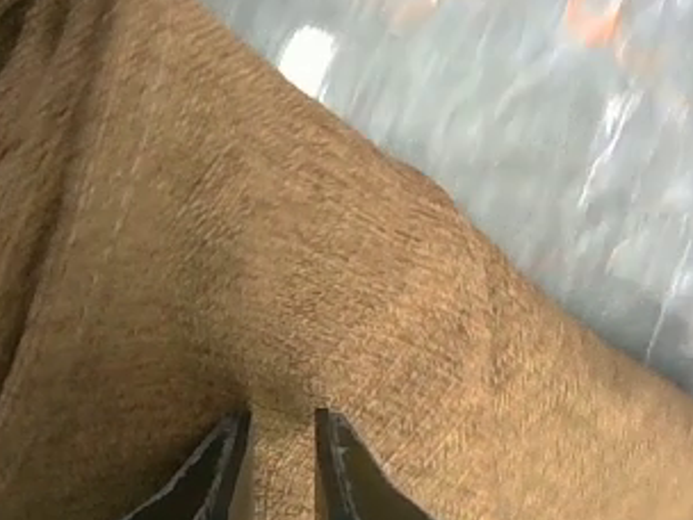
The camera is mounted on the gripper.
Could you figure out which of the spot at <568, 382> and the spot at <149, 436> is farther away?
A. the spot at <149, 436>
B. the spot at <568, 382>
B
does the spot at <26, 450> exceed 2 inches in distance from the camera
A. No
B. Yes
B
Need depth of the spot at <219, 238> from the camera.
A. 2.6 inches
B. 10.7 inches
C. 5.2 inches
C
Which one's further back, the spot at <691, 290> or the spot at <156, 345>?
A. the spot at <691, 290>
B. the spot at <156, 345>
A
